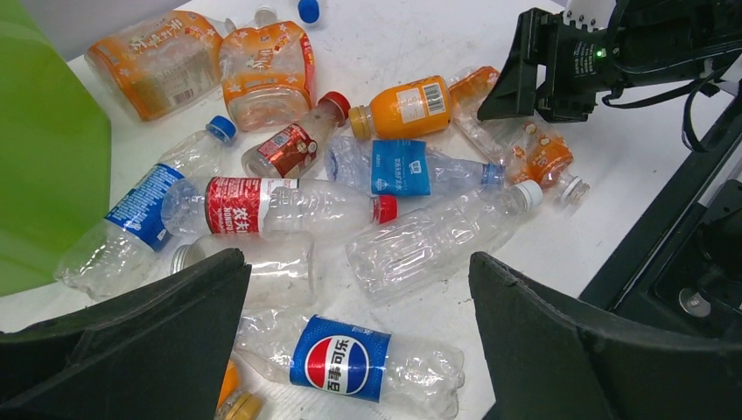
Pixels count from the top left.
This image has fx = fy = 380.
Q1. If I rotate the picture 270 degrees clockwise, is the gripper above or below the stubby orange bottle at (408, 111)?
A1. below

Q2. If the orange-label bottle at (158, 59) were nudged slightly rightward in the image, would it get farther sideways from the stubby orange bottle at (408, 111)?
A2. no

